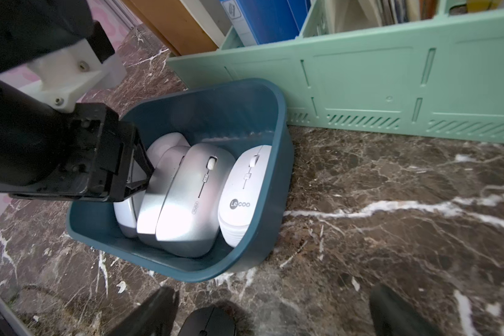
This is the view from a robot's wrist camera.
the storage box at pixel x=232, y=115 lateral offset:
4.4 centimeters to the left
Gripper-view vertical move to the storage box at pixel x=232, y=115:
Up
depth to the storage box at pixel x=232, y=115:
23.2 centimeters
